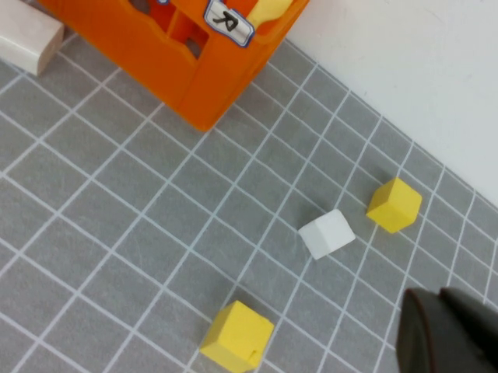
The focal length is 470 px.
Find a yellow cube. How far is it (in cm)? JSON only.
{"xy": [237, 338], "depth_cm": 33.5}
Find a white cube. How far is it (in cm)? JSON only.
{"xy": [327, 233], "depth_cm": 41.9}
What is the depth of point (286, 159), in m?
0.473
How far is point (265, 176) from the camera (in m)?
0.452
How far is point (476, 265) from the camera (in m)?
0.530
